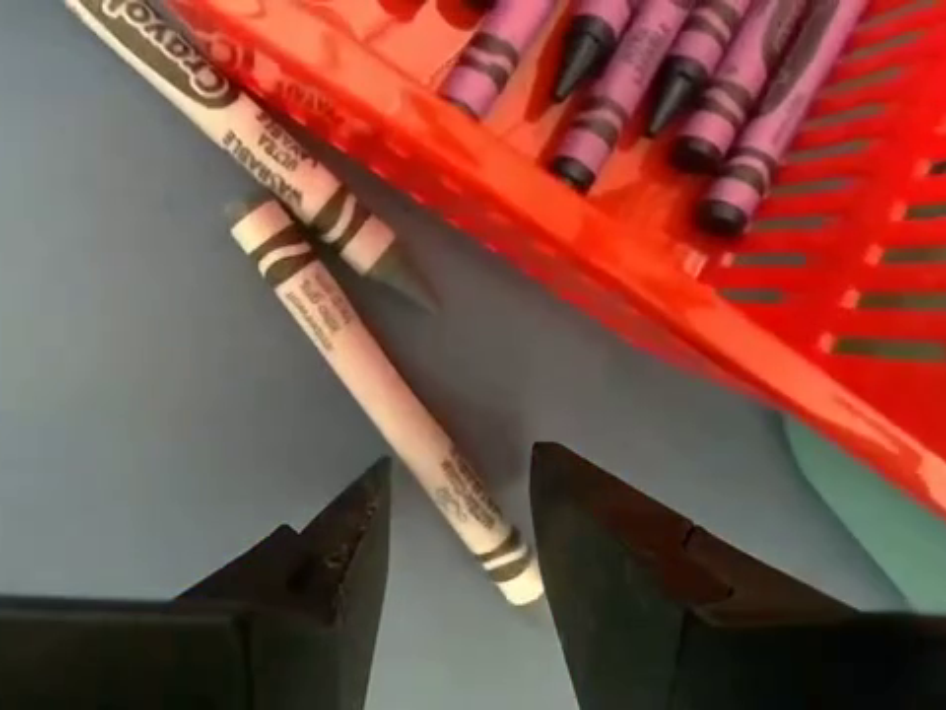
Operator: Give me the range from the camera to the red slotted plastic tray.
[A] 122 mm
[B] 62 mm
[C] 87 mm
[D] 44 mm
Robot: [C]
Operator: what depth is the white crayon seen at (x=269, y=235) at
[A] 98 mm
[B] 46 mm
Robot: [A]
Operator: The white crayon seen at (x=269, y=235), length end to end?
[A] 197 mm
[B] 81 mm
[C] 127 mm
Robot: [B]
